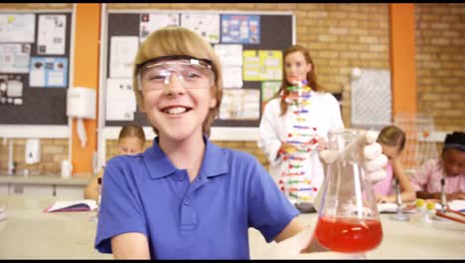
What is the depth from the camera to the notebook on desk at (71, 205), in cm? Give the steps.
Edges: (46, 208), (97, 206)
Physical span parallel to the image plane ≈ 26.0 cm
Span in pixels = √((97 - 46)² + (208 - 206)²) = 51 px
Focal length ≈ 340 px
Distance from the camera = focal length × physical span / span in pixels = 340 × 26.0 / 51 = 173.3 cm
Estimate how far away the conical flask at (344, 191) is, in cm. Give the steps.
Edges: (350, 129), (350, 253)
Physical span parallel to the image plane ≈ 26.4 cm
Span in pixels = 253 - 129 = 124 px
Distance from the camera = focal length × physical span / span in pixels = 340 × 26.4 / 124 = 72.4 cm
